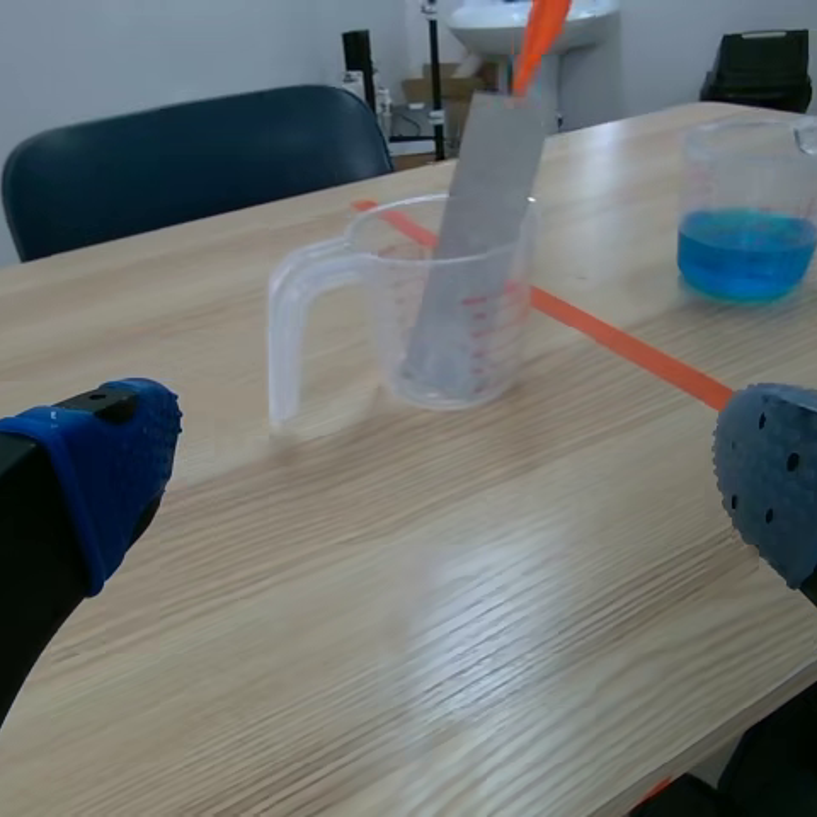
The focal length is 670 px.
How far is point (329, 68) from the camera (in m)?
1.929
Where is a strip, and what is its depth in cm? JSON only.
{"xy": [446, 314], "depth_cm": 29.1}
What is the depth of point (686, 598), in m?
0.231
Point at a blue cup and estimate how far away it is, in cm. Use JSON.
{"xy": [761, 189], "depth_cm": 36.6}
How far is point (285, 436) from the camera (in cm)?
33.1
